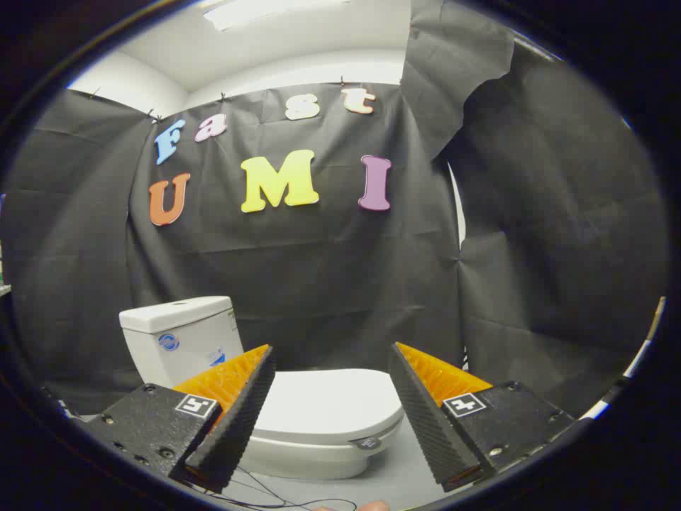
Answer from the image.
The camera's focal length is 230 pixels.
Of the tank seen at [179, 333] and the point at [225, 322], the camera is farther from the point at [225, 322].
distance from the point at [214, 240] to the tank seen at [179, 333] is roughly 62 centimetres
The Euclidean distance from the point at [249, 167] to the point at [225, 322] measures 76 centimetres.
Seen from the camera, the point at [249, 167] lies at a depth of 90 centimetres.
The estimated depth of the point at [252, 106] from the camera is 92 centimetres.
